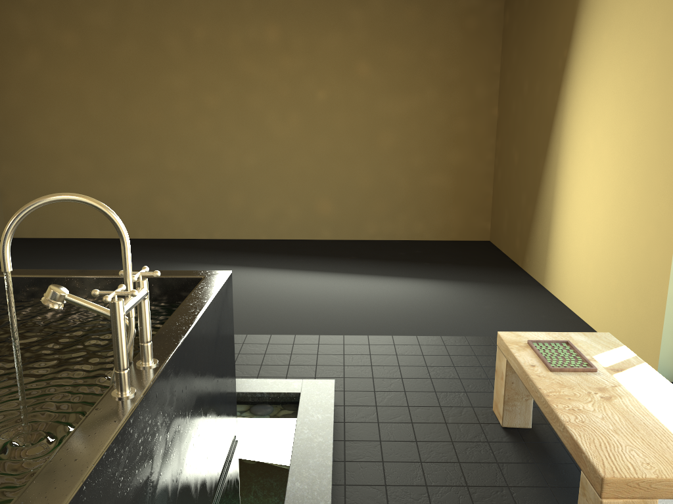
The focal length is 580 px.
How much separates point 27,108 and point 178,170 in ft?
5.71

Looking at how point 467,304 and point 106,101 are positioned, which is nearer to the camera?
point 467,304

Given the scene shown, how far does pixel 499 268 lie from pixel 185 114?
366cm

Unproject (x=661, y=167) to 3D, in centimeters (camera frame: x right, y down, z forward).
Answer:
(170, -40, 305)

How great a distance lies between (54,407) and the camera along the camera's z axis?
1505 mm

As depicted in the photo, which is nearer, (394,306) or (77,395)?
(77,395)

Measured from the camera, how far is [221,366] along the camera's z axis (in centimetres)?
220

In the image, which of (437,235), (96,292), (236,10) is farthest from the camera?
(437,235)

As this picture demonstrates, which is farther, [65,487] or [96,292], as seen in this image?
[96,292]

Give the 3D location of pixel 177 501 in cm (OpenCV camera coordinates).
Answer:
(-44, 71, 161)

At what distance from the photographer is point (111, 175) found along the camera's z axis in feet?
21.2

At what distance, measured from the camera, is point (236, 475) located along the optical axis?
2252mm

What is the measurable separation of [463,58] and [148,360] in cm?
551

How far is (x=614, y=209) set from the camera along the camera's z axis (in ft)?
11.8

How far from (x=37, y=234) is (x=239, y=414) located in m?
4.98

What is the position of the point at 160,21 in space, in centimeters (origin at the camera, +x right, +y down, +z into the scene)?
(-184, -233, 611)

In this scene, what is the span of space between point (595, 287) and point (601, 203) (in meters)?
0.56

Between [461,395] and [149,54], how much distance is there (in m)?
5.01

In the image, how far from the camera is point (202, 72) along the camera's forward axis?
6.22 metres

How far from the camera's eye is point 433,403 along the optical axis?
2.85 m

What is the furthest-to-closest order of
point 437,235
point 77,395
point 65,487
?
point 437,235 → point 77,395 → point 65,487

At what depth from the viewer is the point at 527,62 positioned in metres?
5.28

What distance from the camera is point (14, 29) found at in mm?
6144
